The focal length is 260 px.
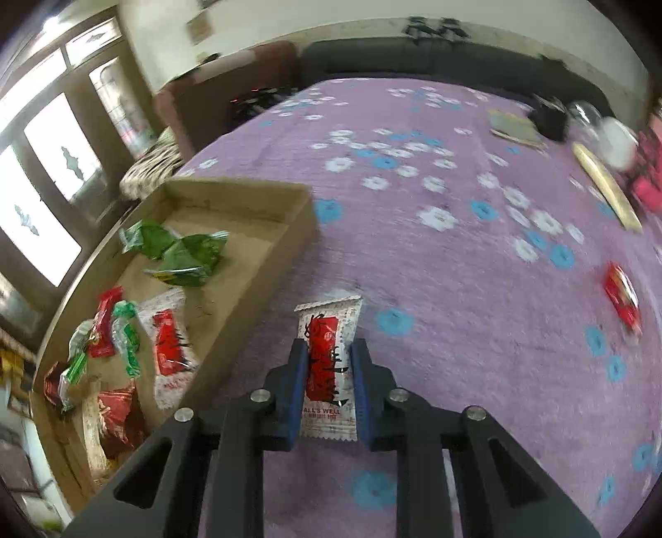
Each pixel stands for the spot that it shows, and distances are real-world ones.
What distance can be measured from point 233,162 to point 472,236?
275 millimetres

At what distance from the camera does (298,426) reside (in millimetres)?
72

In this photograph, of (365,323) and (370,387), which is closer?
(370,387)

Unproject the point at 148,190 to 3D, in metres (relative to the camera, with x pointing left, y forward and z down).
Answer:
(1.425, 1.534, -0.698)

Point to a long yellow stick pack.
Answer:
(606, 184)

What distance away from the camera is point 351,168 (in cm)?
22.2

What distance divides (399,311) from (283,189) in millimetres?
109

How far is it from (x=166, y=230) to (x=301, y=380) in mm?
193

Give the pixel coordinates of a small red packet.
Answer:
(621, 294)

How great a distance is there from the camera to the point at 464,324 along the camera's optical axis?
0.124 metres

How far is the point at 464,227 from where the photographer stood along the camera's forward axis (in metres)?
0.159

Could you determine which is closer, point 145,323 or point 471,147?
point 145,323

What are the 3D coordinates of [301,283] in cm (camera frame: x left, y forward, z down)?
(1.8, 16.0, 0.2)

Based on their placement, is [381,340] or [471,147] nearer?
[381,340]

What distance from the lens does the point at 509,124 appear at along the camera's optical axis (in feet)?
0.797

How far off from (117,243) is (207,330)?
0.549ft

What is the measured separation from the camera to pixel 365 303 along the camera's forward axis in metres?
0.144

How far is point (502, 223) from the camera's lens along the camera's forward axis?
15.4 centimetres

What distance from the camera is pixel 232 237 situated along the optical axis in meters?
0.192

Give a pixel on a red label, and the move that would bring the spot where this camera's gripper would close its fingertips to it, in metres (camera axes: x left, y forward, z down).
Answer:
(329, 344), offset (0.001, -0.015, -0.007)

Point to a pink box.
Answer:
[650, 182]
